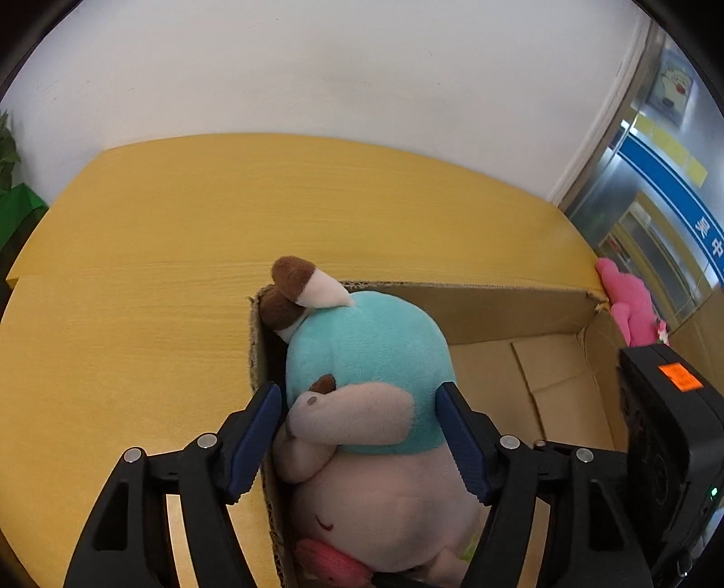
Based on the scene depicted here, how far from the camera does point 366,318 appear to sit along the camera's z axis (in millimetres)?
105

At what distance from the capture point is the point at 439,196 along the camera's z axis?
0.455 metres

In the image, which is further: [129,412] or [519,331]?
[519,331]

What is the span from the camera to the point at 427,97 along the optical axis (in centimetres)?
45.6

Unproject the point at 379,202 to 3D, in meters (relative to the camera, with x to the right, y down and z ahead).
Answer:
(0.030, -0.159, 0.381)

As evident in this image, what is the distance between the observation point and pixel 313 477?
0.331ft

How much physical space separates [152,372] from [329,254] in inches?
8.10

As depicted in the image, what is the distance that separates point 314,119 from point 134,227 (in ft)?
1.385

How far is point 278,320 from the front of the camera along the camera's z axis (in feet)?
0.358

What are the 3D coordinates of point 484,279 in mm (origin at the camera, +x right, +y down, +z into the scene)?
(166, -43, 340)

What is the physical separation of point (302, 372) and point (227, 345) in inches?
5.07

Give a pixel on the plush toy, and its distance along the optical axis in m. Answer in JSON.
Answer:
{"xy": [375, 362], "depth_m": 0.098}

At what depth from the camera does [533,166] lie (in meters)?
0.621

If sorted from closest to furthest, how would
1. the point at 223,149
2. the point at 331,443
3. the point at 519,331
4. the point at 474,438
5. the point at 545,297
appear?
1. the point at 474,438
2. the point at 331,443
3. the point at 545,297
4. the point at 519,331
5. the point at 223,149

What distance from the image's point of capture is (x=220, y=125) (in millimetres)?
434

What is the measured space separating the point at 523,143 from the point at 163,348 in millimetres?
863

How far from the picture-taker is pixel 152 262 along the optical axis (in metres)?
0.221

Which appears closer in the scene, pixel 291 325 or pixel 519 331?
pixel 291 325

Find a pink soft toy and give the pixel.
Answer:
(630, 304)
